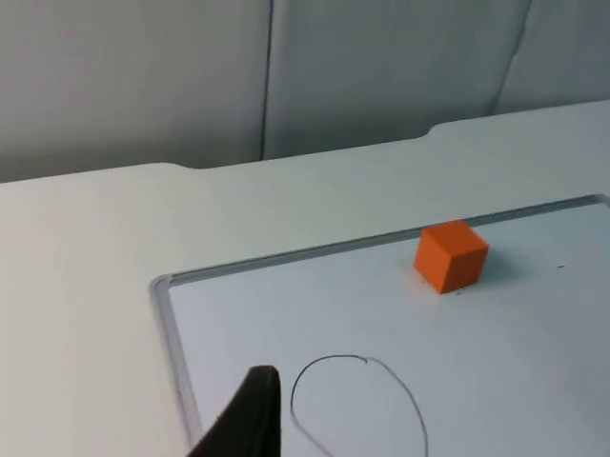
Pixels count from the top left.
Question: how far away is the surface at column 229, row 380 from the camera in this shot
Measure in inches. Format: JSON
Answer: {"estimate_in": 19.7}

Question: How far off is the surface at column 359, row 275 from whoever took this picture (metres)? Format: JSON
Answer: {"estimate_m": 0.616}

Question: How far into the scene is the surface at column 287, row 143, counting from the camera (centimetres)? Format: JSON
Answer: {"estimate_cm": 86.8}

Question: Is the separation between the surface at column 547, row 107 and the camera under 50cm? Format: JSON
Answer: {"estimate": false}

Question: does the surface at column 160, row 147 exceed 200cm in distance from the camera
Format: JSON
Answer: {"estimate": false}

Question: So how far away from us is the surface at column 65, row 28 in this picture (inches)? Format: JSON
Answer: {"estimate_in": 26.2}

